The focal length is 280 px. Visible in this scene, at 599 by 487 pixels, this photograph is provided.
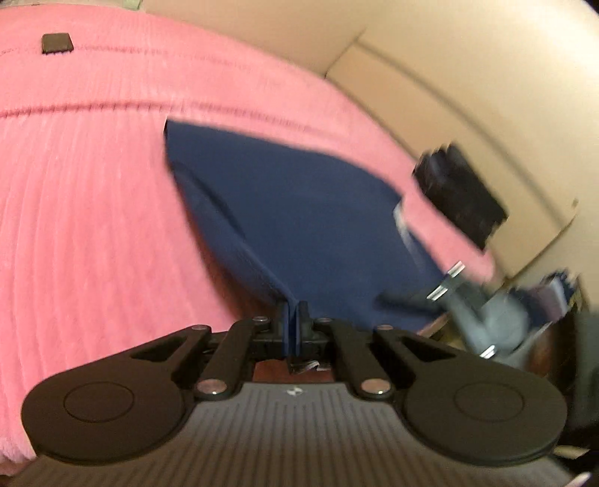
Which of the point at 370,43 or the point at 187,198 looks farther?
the point at 370,43

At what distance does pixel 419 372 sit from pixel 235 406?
1.96 inches

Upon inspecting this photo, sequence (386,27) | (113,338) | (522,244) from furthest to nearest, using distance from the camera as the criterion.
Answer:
(386,27), (522,244), (113,338)

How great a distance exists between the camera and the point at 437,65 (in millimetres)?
1155

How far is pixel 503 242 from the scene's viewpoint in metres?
1.005

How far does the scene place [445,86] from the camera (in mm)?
1151

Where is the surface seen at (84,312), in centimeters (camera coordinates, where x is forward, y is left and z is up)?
(12.6, 12.9, -4.1)

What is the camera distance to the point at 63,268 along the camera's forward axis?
0.131 m

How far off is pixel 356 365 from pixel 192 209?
0.611ft

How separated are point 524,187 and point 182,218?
1359mm

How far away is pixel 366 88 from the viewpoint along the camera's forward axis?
1460 mm

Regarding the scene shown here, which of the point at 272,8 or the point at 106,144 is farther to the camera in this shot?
the point at 272,8

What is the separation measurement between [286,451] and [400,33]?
75.68 inches

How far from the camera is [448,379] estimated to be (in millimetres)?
61

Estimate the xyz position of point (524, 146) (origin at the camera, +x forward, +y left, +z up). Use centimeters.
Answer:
(91.8, -106.6, 46.3)

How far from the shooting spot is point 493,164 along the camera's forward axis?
103.2 cm

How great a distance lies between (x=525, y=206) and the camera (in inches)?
36.11

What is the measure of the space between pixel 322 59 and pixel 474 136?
3.556 feet

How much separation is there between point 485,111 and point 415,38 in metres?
0.639

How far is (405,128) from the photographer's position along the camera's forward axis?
1338 mm

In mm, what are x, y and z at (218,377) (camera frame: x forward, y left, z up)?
(66, 21, -36)

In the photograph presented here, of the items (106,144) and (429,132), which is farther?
(429,132)

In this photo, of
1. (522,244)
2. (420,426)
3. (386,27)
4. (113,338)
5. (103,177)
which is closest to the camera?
(420,426)
